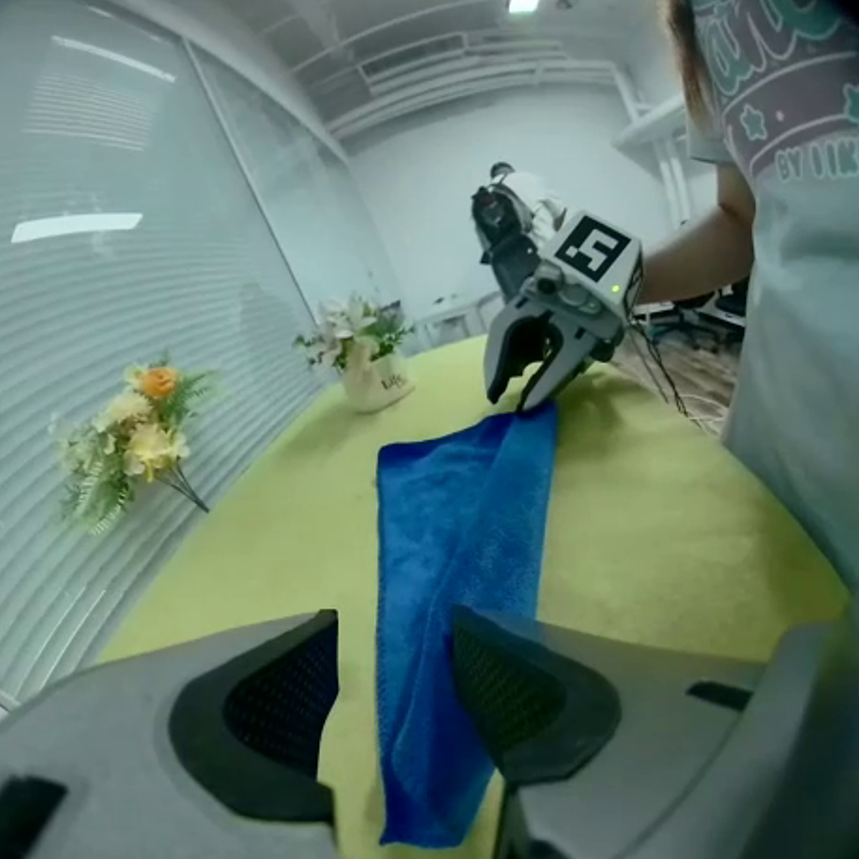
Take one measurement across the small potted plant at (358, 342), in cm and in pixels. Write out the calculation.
Real size ≈ 19.1 cm
Edge pixels: (322, 306), (407, 391)
Size in pixels = √((407 − 322)² + (391 − 306)²) = 120 px
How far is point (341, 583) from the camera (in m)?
0.193
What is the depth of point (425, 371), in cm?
55.6
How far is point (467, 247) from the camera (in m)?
2.054
